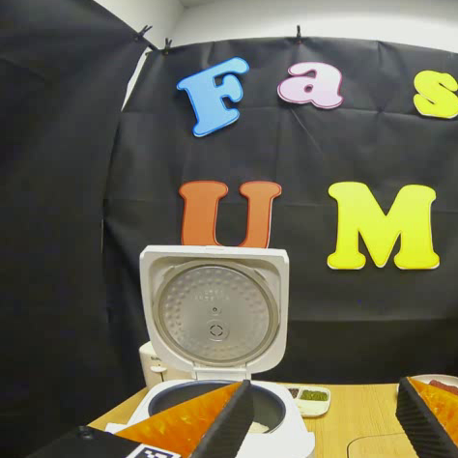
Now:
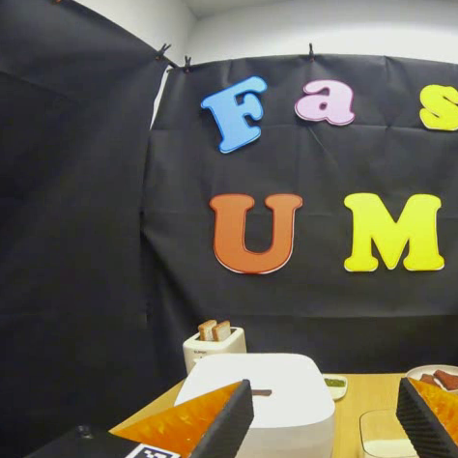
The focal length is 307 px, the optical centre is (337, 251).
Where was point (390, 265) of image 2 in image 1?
[379, 262]
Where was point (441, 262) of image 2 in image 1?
[435, 260]
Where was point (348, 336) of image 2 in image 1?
[331, 343]
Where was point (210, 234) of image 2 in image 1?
[178, 224]
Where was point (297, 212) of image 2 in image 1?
[275, 201]
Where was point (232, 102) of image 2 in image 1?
[210, 84]
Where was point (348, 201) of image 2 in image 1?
[333, 190]
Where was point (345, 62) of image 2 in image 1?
[334, 45]
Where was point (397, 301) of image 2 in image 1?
[386, 304]
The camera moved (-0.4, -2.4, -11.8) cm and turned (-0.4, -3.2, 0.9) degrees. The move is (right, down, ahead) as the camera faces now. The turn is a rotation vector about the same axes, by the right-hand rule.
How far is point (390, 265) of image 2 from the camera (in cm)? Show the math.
Match in image 1: (379, 262)
Lens distortion: small
With the camera's turn undone = (379, 262) rotated by (0.4, 3.2, -0.9) degrees = (397, 259)
Shift in x = 397 - 390 = 7 px, too small to triangulate
Depth by eye ≈ 104.5 cm
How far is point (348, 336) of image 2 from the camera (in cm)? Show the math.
Match in image 1: (331, 343)
Lens distortion: too large to triangulate
Depth by eye ≈ 100.8 cm
